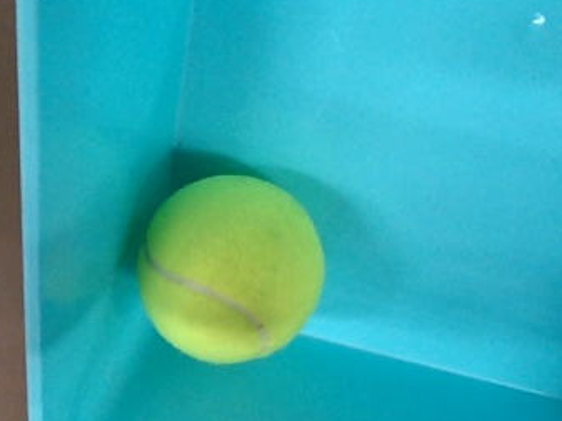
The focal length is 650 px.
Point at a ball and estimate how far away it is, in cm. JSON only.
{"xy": [230, 266], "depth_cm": 20.6}
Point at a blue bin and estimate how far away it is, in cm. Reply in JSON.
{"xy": [512, 52], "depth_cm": 21.3}
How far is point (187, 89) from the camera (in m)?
0.236
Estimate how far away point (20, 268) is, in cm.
29.5
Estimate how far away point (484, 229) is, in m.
0.250
